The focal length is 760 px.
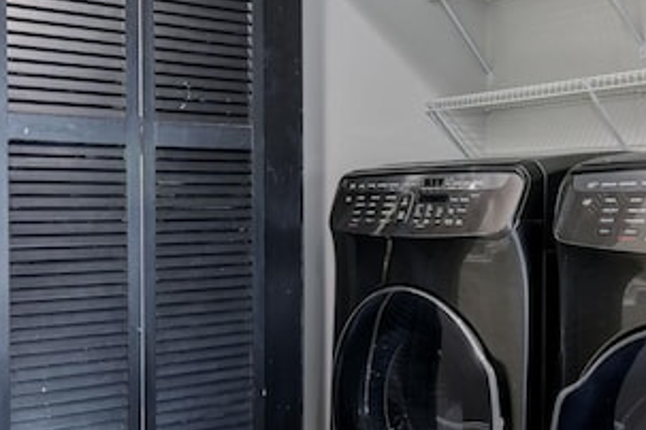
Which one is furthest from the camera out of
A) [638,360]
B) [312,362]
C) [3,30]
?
[312,362]

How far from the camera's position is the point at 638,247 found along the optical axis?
4.21 ft

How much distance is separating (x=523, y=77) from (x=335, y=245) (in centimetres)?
108

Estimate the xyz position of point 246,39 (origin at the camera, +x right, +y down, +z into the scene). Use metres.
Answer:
(-0.18, -0.44, 1.96)

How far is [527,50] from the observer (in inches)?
105

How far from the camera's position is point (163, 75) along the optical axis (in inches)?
73.2

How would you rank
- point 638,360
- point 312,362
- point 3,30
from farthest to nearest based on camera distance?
1. point 312,362
2. point 3,30
3. point 638,360

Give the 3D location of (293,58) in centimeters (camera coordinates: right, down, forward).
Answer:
(-7, -41, 202)

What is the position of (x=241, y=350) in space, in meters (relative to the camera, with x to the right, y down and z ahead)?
(-0.20, 0.34, 1.95)

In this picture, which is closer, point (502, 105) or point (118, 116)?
point (118, 116)

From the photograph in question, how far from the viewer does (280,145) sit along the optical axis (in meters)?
2.01

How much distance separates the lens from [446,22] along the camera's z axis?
9.03ft

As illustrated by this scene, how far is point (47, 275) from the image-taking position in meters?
1.75

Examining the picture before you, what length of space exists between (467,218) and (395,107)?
3.41 ft

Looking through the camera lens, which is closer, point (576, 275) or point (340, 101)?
point (576, 275)

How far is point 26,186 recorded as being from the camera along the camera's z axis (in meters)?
1.73

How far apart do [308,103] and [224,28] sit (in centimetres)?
57

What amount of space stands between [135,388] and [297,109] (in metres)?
0.79

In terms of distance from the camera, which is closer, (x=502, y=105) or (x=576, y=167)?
(x=576, y=167)

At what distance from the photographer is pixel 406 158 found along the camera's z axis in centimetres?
267

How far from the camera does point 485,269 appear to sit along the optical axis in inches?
65.2

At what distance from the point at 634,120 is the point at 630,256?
1.11 meters

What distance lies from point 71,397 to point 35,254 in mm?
324
